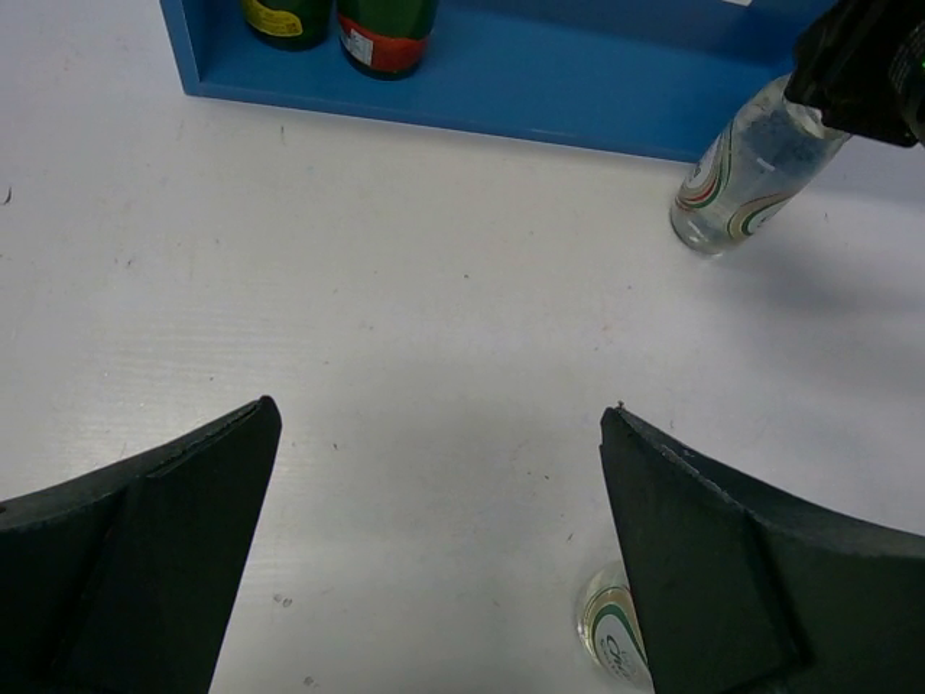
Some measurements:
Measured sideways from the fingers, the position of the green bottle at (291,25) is 11.2 centimetres left.
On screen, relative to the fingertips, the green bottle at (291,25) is higher.
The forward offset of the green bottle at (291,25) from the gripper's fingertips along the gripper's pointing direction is 32.6 centimetres.
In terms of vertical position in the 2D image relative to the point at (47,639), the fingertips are further up.
